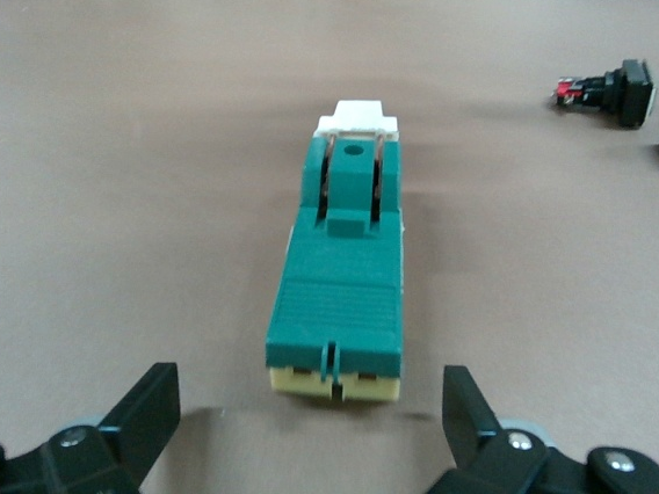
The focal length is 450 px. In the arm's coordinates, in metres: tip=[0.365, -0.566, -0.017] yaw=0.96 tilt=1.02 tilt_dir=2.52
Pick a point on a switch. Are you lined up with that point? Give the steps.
Switch: pixel (341, 274)
Going straight down, the gripper lands at: (310, 390)
Gap right in the image ≈ 0.011 m
Gap up in the image ≈ 0.021 m
Image right, in the arm's axes = (cos(yaw), sin(yaw)) = (cos(0.96), sin(0.96)) = (0.574, 0.819)
Image up, in the arm's axes = (-sin(yaw), cos(yaw)) = (-0.819, 0.574)
Move = gap right × image right + gap up × image up = 0.011 × (0.574, 0.819) + 0.021 × (-0.819, 0.574) = (-0.011, 0.021) m
New position = tip + move = (0.365, -0.566) + (-0.011, 0.021) = (0.354, -0.545) m
Distance to move = √((-0.011)² + 0.021²) = 0.024 m
Lined up (within 0.02 m)? 0.024 ≥ 0.02, so no
